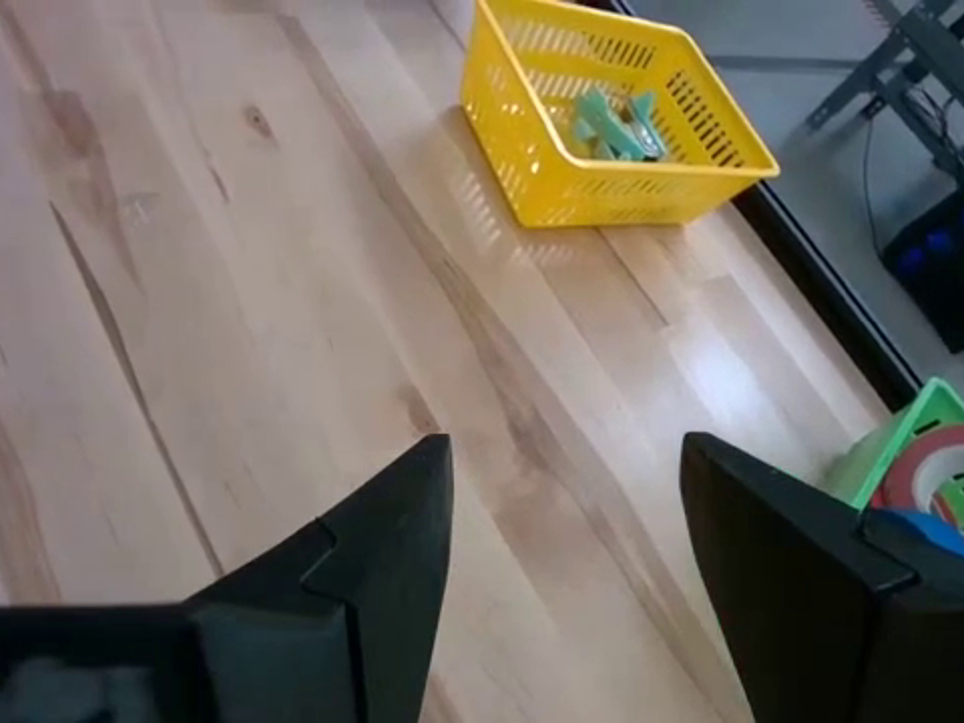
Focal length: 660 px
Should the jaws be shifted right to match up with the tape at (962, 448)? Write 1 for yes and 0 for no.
1
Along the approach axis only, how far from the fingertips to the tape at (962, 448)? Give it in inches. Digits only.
6.3
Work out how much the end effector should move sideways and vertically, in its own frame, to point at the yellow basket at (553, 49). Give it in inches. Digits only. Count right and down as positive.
[0.3, -3.5]
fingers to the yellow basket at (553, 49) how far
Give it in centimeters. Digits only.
30.1
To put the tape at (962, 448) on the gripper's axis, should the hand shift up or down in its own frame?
down
